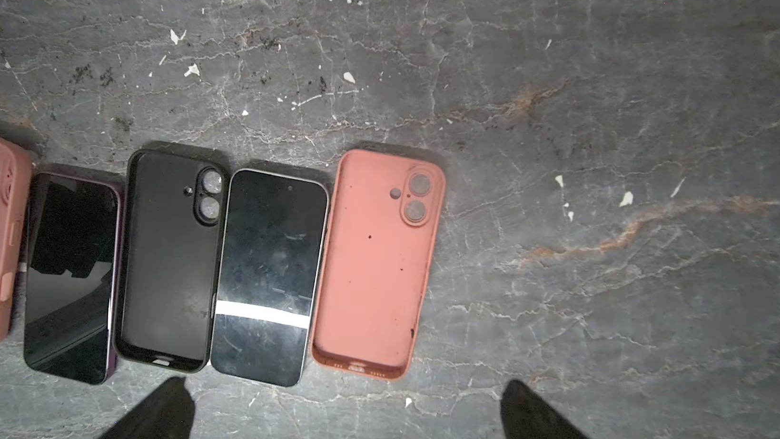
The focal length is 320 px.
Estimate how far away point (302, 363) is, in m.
0.24
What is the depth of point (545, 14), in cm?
21.2
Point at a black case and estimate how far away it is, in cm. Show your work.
Pixel: (170, 247)
Opposite edges: (157, 364), (180, 154)
Span in pixels = √((180 − 157)² + (364 − 154)²) = 211 px
Actual span ≈ 15.3 cm
Distance from the camera = focal length × actual span ÷ span in pixels = 320 × 15.3 ÷ 211 = 23.2 cm
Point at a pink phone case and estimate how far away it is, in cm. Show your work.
Pixel: (380, 247)
Opposite edges: (355, 372), (395, 156)
Span in pixels = √((395 − 355)² + (372 − 156)²) = 220 px
Actual span ≈ 15.4 cm
Distance from the camera = focal length × actual span ÷ span in pixels = 320 × 15.4 ÷ 220 = 22.4 cm
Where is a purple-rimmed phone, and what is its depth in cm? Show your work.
Pixel: (68, 271)
Opposite edges: (65, 377), (74, 167)
Span in pixels = √((74 − 65)² + (377 − 167)²) = 210 px
Actual span ≈ 15.5 cm
Distance from the camera = focal length × actual span ÷ span in pixels = 320 × 15.5 ÷ 210 = 23.6 cm
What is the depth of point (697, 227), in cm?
22.4
